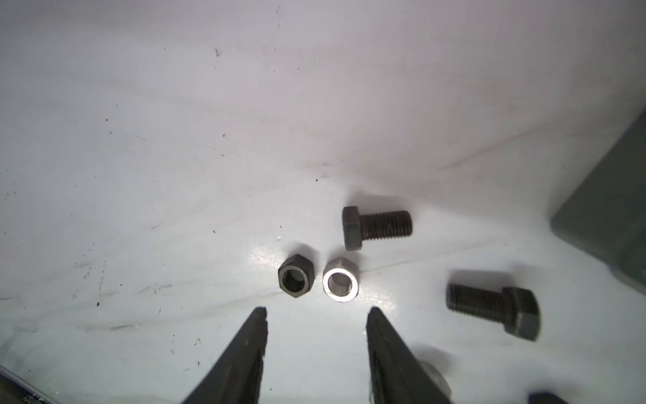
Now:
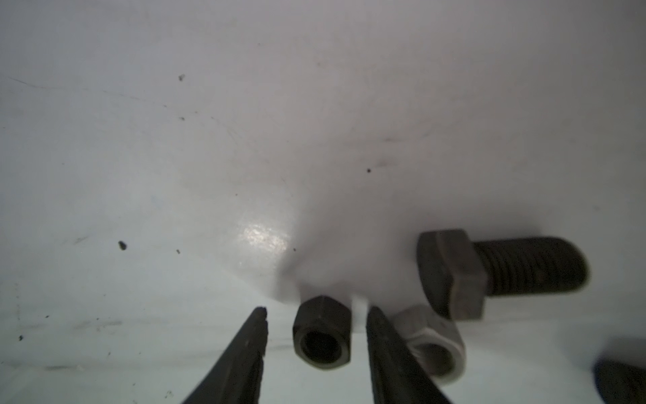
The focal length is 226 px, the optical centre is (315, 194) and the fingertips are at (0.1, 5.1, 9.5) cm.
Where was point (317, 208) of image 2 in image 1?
[292, 201]
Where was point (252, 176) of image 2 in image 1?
[258, 186]
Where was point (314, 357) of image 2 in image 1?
[289, 288]
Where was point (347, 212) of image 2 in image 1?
[307, 202]
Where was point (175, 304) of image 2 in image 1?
[209, 267]
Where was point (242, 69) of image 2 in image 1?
[254, 131]
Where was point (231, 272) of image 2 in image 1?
[244, 244]
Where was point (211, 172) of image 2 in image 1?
[236, 184]
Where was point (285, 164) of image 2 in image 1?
[275, 178]
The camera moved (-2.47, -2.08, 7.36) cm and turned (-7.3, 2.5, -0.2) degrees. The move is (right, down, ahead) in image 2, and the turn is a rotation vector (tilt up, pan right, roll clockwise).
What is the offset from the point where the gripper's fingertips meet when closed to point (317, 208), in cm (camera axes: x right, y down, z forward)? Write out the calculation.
Match in image 1: (292, 201)
Lens distortion: small
With the camera's turn undone = (292, 201) rotated by (7.3, -2.5, 0.2) degrees = (282, 172)
Parallax in y = 172 - 208 = -36 px
Pixels from centre = 172 - 194 = -22 px
Depth = (focal length * move down - pixels from centre * move ahead) / parallax = (226 * (-2.08) - (-22) * 7.36) / (-36) = (-470.08 - (-161.92)) / (-36) = -308.16 / (-36) = 8.6 cm
Right of the camera = (x - centre x) * depth / focal length = (317 - 315) * 8.6 / 226 = 0.1 cm
Down from the camera = (y - centre y) * depth / focal length = (208 - 194) * 8.6 / 226 = 0.5 cm
Offset = (right, down, depth) - fingertips = (0.1, 0.5, 8.6) - (0.1, 5.1, 9.5) = (0.0, -4.6, -0.9) cm
Would the fingertips close on that exact spot? no
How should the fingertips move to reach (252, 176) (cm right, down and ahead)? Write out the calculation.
Match in image 1: (258, 186)
Lens distortion: small
With the camera's turn undone = (258, 186) rotated by (7.3, -2.5, 0.2) degrees = (247, 156)
Parallax in y = 156 - 176 = -20 px
Pixels from centre = 156 - 194 = -38 px
Depth = (focal length * move down - pixels from centre * move ahead) / parallax = (226 * (-2.08) - (-38) * 7.36) / (-20) = (-470.08 - (-279.68)) / (-20) = -190.4 / (-20) = 9.5 cm
Right of the camera = (x - centre x) * depth / focal length = (252 - 315) * 9.5 / 226 = -2.6 cm
Down from the camera = (y - centre y) * depth / focal length = (176 - 194) * 9.5 / 226 = -0.8 cm
Offset = (right, down, depth) - fingertips = (-2.6, -0.8, 9.5) - (0.1, 5.1, 9.5) = (-2.7, -5.9, 0.0) cm
Would the fingertips close on that exact spot? no
